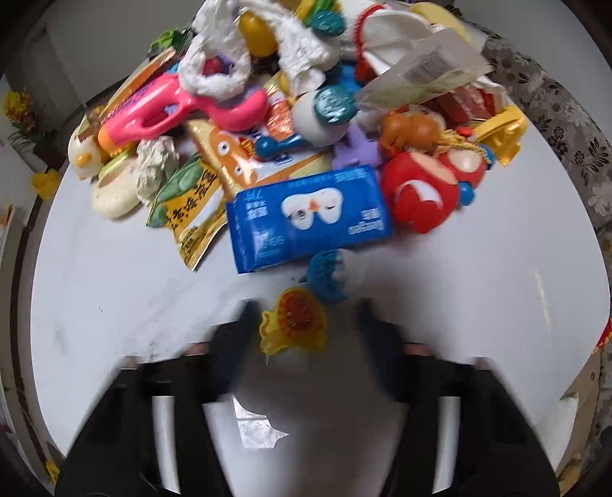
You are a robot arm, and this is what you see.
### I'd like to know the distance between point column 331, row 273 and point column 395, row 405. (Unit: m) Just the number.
0.087

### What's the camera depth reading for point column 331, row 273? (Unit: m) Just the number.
0.114

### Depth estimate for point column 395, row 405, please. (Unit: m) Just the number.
0.106

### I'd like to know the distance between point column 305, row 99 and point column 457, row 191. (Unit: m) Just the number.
0.095

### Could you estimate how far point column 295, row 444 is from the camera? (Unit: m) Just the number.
0.097

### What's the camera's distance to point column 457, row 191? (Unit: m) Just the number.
0.104

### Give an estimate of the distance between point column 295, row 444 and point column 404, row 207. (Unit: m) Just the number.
0.139

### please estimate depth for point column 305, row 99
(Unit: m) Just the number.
0.110

